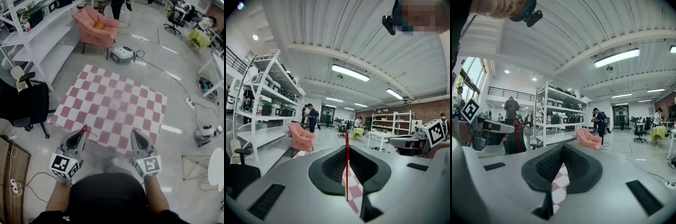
Query: So how far is the surface at (316, 65) from the surface at (361, 144) in centimeters? Number only.
Result: 410
Query: From where this photo was taken, how far away is the surface at (361, 144) in centimeters? Number only.
Result: 307
Query: How far does the surface at (365, 52) sit from the surface at (310, 95) in centimeters? Number only.
Result: 515
Query: what is distance of the surface at (395, 77) to the camera
(in centimeters) Number only.
Result: 177
